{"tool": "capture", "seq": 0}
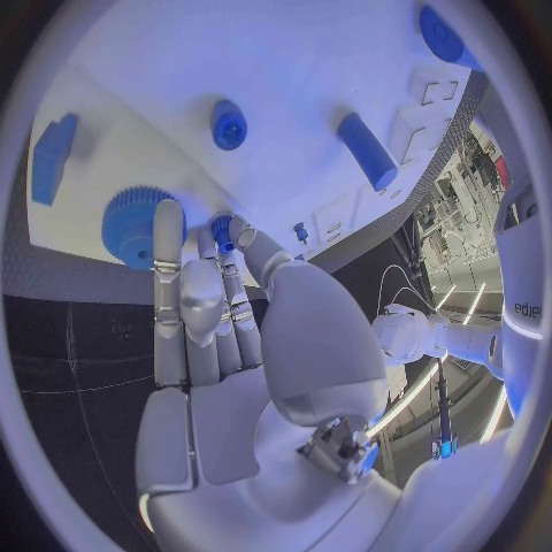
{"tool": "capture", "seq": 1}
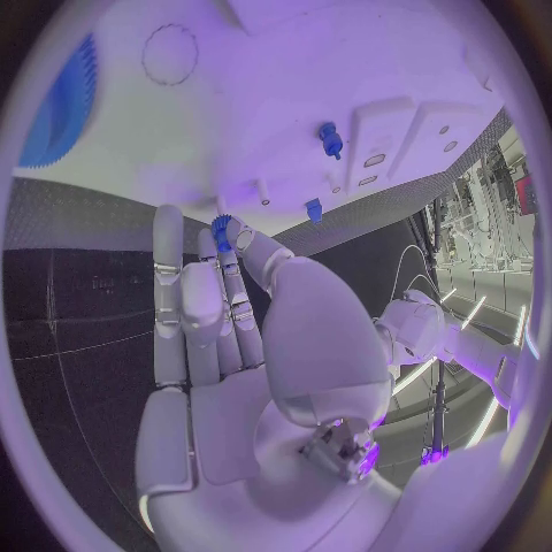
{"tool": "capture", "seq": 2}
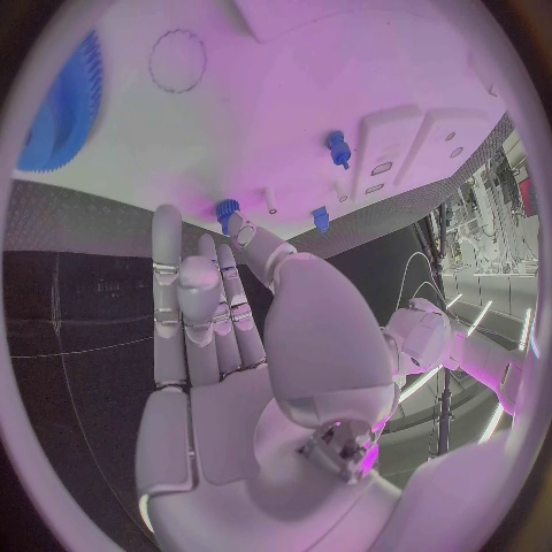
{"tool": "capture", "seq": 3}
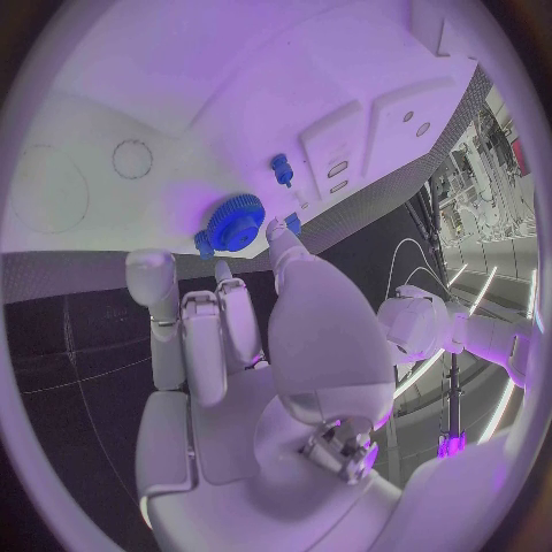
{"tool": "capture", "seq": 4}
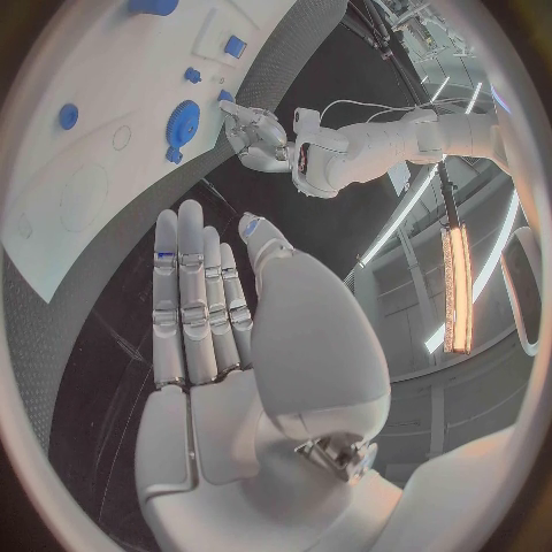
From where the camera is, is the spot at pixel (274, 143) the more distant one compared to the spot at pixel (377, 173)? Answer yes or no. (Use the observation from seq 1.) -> No
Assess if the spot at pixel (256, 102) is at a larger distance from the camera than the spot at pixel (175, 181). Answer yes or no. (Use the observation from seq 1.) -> No
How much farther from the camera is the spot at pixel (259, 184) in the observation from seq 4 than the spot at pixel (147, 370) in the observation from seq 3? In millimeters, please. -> 503 mm
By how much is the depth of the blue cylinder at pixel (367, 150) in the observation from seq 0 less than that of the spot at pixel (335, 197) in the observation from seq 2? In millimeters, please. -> 114 mm
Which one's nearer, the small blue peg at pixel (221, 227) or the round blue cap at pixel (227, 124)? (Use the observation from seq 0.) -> The round blue cap
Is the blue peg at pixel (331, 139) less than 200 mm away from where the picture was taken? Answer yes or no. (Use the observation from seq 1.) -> Yes
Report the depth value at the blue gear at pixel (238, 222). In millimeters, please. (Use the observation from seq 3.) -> 136 mm
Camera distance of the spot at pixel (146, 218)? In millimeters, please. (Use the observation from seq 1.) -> 115 mm
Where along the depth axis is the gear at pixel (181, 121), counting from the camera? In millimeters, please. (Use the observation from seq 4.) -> 146 mm
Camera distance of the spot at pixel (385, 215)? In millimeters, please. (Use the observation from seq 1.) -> 365 mm
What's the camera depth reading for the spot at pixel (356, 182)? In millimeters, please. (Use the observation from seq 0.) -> 150 mm
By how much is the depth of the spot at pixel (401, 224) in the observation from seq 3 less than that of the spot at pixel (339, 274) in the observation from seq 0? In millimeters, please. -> 204 mm
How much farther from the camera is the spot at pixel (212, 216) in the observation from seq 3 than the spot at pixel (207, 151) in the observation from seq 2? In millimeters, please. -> 57 mm
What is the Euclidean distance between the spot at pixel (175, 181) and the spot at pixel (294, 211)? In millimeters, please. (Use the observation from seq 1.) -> 158 mm
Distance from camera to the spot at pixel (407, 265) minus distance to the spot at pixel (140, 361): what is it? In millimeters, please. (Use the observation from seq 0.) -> 131 mm
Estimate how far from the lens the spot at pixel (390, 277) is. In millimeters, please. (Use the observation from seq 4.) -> 2491 mm
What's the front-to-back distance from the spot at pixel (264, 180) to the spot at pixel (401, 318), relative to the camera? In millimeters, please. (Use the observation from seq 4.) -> 1369 mm
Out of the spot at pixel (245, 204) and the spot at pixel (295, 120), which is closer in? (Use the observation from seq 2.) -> The spot at pixel (295, 120)
